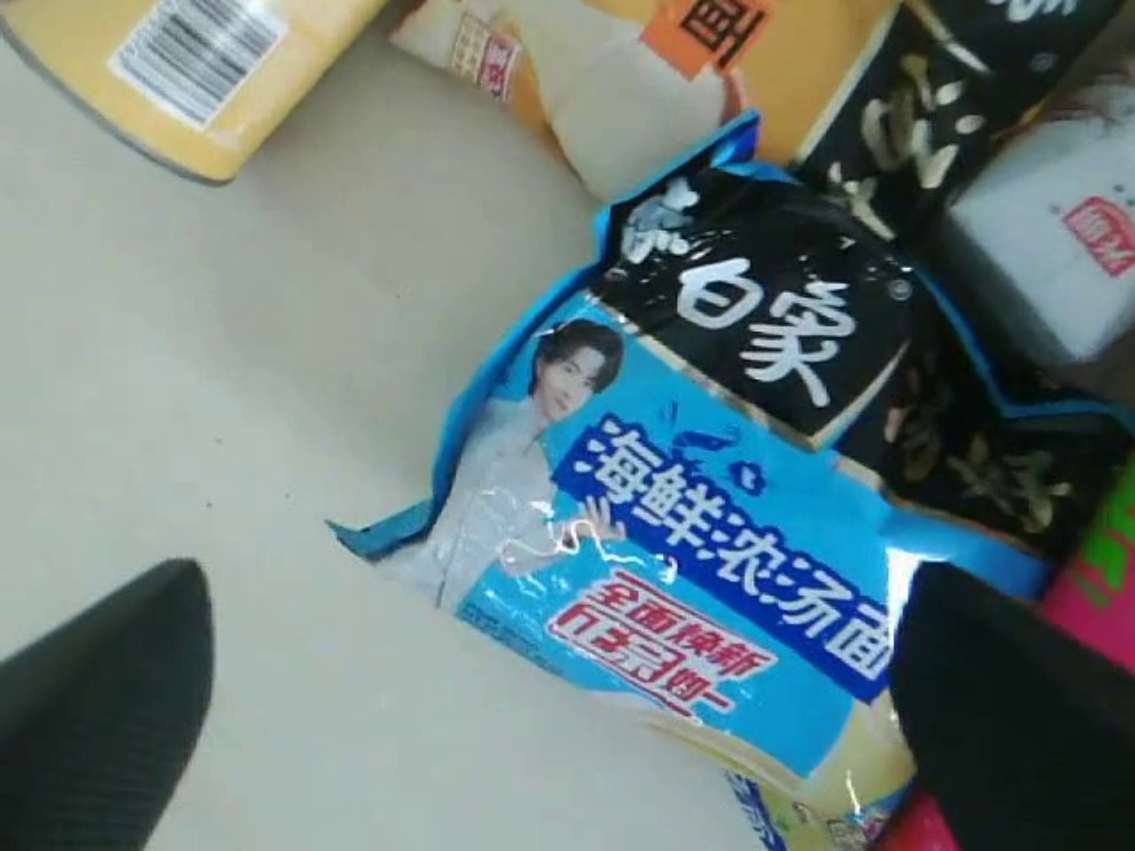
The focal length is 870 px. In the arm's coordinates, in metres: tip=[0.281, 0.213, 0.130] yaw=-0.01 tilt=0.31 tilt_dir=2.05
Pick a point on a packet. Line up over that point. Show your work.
Packet: at (710, 515)
Going straight down, the gripper lands at: (603, 504)
Offset right in the image ~ 0.023 m
Offset up in the image ~ -0.001 m
Image right, in the arm's axes = (cos(yaw), sin(yaw)) = (cos(-0.01), sin(-0.01)) = (1.000, -0.010)
Image up, in the arm's axes = (-sin(yaw), cos(yaw)) = (0.010, 1.000)
Move = offset right * image right + offset up * image up = 0.023 * (1.000, -0.010) + (-0.001) * (0.010, 1.000) = (0.023, -0.001) m
New position = tip + move = (0.281, 0.213) + (0.023, -0.001) = (0.304, 0.212) m
Length of the move = sqrt(0.023**2 + (-0.001)**2) = 0.023 m
Lined up already (within 0.02 m)? 0.023 >= 0.02, so no
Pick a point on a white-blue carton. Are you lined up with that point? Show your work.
White-blue carton: at (1047, 213)
Going straight down, the gripper lands at: (603, 504)
Offset right in the image ~ 0.093 m
Offset up in the image ~ 0.066 m
Image right, in the arm's axes = (cos(yaw), sin(yaw)) = (cos(-0.01), sin(-0.01)) = (1.000, -0.010)
Image up, in the arm's axes = (-sin(yaw), cos(yaw)) = (0.010, 1.000)
Move = offset right * image right + offset up * image up = 0.093 * (1.000, -0.010) + 0.066 * (0.010, 1.000) = (0.094, 0.065) m
New position = tip + move = (0.281, 0.213) + (0.094, 0.065) = (0.375, 0.278) m
Length of the move = sqrt(0.094**2 + 0.065**2) = 0.114 m
Lined up (within 0.02 m)? 0.114 >= 0.02, so no
